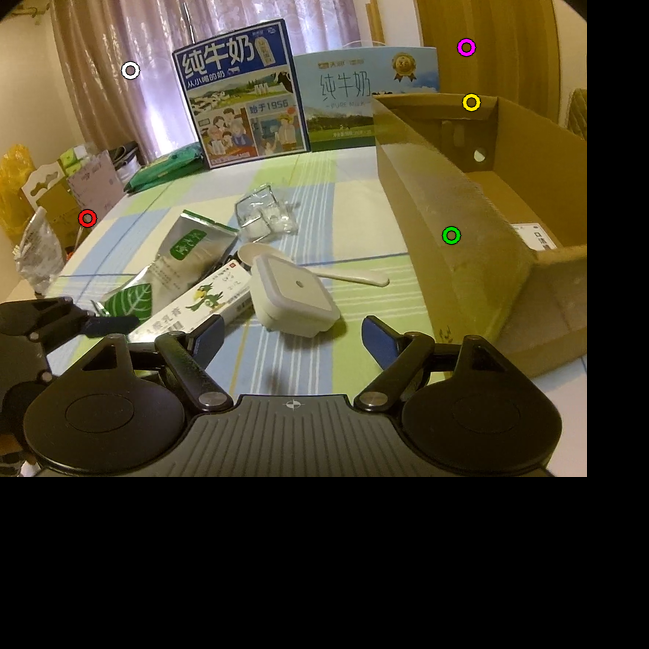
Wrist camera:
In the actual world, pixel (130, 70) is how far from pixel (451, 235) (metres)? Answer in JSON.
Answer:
{"result_m": 1.723}
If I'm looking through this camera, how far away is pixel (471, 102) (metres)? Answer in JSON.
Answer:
{"result_m": 0.286}
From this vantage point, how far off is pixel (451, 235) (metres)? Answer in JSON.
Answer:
{"result_m": 0.142}
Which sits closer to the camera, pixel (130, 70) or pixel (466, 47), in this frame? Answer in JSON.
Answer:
{"result": "pixel (466, 47)"}
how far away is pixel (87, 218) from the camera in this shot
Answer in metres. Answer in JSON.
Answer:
{"result_m": 0.943}
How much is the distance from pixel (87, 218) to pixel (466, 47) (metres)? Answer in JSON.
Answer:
{"result_m": 1.429}
